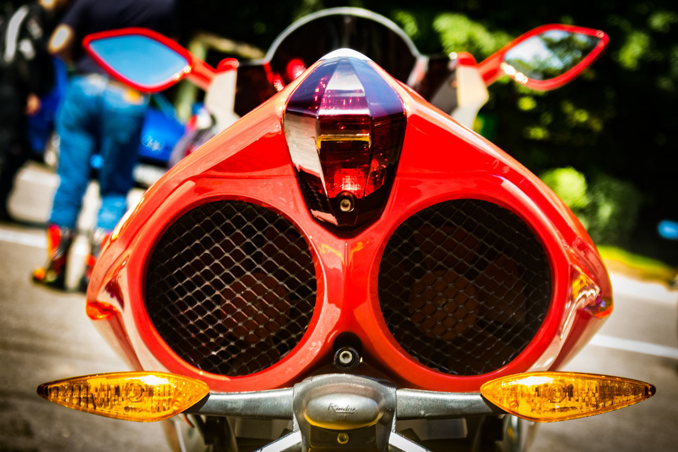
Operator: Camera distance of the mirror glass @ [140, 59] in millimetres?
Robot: 1093
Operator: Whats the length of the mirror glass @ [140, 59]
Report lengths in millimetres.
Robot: 137
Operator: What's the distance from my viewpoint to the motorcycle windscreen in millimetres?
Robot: 1204
